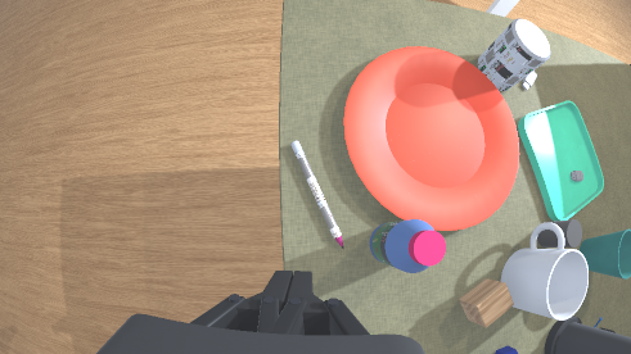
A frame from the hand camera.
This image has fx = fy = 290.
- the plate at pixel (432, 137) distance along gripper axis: 253 mm
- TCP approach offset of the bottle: 100 mm
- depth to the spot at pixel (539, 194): 384 mm
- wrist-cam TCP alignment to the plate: Right: 148 mm / up: 62 mm
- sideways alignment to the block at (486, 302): Right: 200 mm
